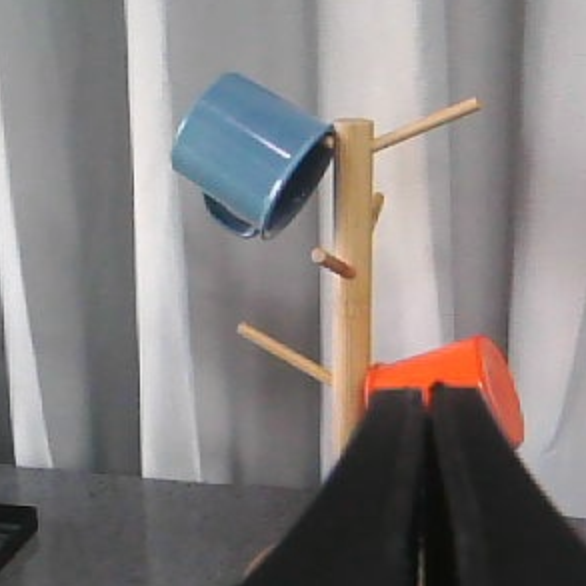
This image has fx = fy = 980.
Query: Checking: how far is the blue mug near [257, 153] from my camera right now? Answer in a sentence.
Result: From the lens, the blue mug near [257, 153] is about 0.537 meters away.
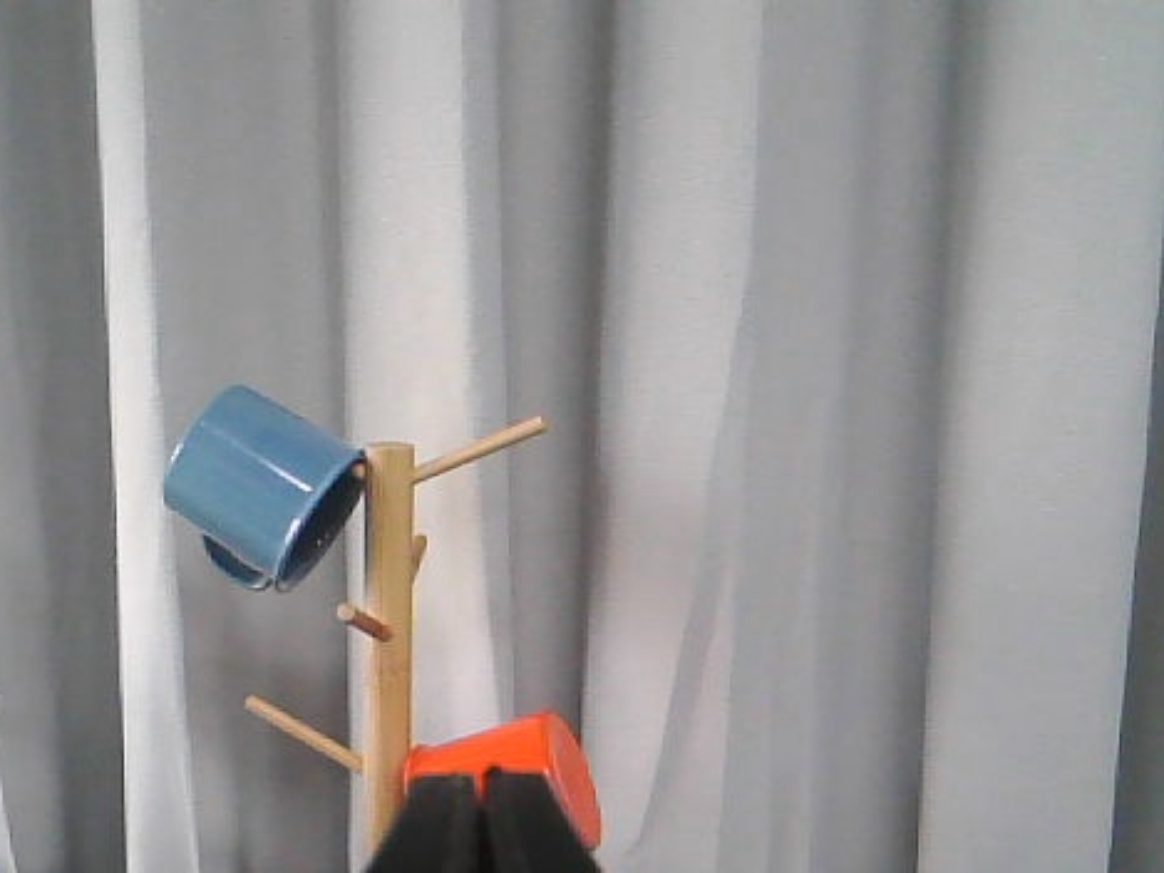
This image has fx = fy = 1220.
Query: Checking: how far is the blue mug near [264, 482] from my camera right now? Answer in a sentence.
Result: From the lens, the blue mug near [264, 482] is about 0.538 meters away.
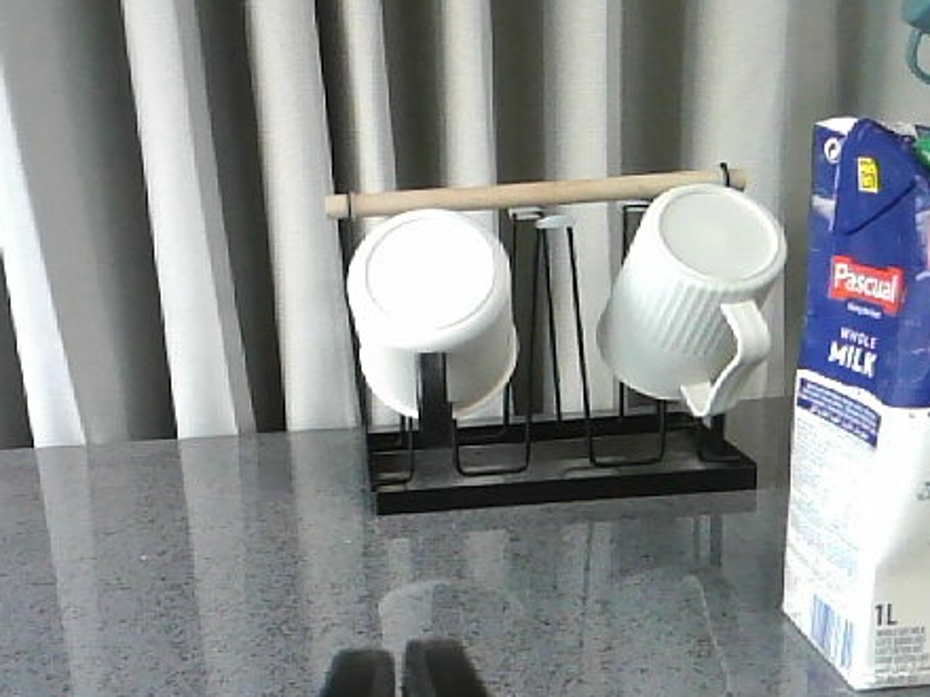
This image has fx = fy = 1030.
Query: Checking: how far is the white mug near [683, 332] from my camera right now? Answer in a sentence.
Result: From the lens, the white mug near [683, 332] is about 0.551 meters away.
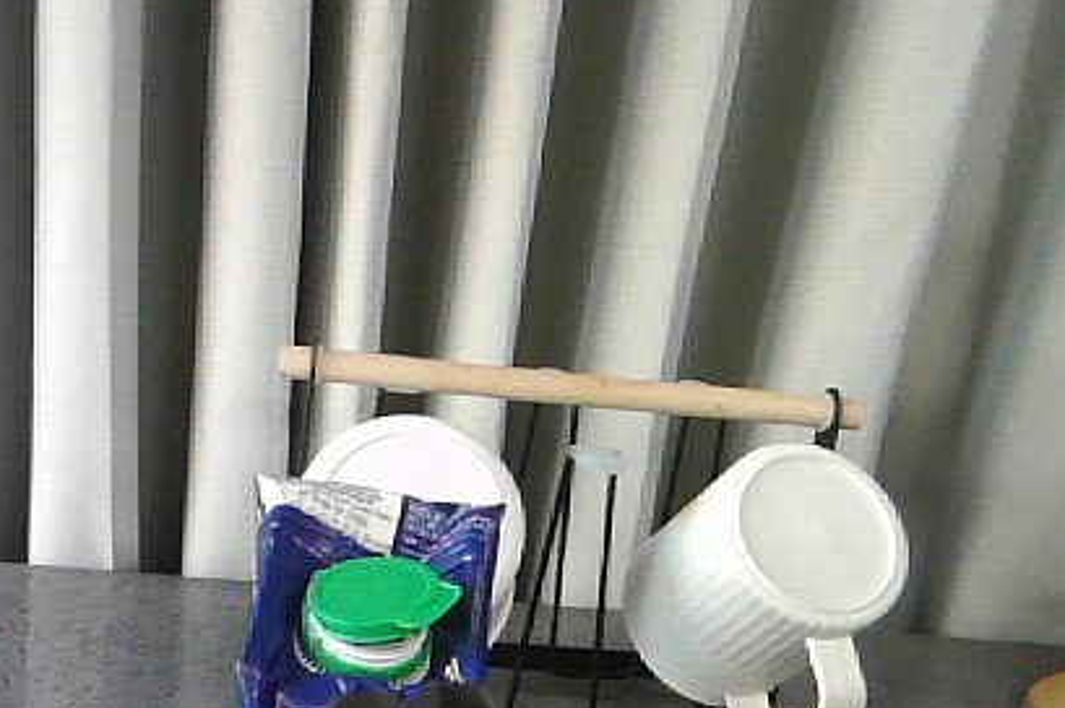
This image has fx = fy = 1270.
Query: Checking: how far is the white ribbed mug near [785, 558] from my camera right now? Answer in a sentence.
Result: From the lens, the white ribbed mug near [785, 558] is about 0.469 meters away.
